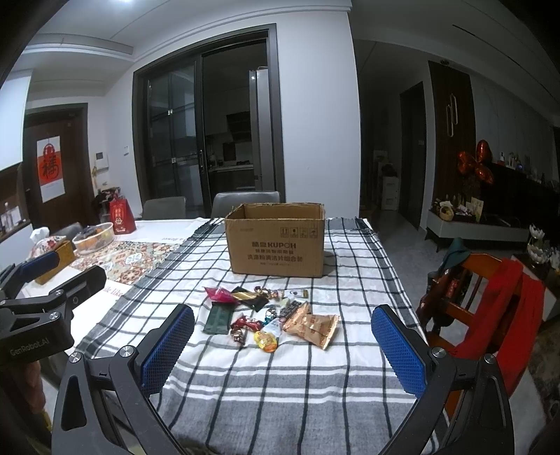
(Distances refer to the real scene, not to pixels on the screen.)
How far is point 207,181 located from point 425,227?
103.44 inches

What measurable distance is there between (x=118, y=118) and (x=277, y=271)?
2.517m

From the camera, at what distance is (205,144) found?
68.25 inches

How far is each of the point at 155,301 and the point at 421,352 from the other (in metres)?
0.534

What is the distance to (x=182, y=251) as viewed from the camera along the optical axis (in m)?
0.694

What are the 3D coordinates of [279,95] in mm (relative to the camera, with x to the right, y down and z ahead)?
(-32, -1109, 1369)

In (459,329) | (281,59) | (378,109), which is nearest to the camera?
(459,329)

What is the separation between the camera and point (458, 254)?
1.544 feet

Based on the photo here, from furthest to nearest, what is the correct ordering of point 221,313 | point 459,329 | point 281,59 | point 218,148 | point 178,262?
point 218,148 → point 281,59 → point 459,329 → point 178,262 → point 221,313

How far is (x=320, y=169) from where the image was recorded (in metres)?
1.568

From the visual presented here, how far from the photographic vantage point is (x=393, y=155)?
3260 mm

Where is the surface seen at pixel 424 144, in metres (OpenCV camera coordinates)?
(1.866, -1.285, 2.208)

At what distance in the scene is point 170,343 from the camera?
79 mm

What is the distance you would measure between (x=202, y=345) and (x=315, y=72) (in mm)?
1758

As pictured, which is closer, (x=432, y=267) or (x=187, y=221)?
(x=187, y=221)

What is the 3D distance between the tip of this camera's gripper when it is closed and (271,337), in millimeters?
245

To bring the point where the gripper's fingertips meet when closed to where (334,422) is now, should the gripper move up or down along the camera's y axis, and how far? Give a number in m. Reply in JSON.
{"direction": "down", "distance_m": 0.199}

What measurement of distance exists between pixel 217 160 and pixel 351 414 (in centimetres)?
437.5

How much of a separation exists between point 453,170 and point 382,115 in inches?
77.40

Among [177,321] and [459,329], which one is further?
[459,329]

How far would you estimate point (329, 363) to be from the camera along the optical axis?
0.295m

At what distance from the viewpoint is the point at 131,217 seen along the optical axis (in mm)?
933

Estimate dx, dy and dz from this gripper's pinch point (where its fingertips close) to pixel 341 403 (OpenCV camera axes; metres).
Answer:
(0.078, 0.185, 0.097)

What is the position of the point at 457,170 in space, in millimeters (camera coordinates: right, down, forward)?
(2104, -846, 1865)

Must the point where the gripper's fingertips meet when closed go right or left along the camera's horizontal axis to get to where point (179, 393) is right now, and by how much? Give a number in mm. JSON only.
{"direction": "left", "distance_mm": 157}

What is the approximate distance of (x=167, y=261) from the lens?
0.632 m

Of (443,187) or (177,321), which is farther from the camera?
(443,187)
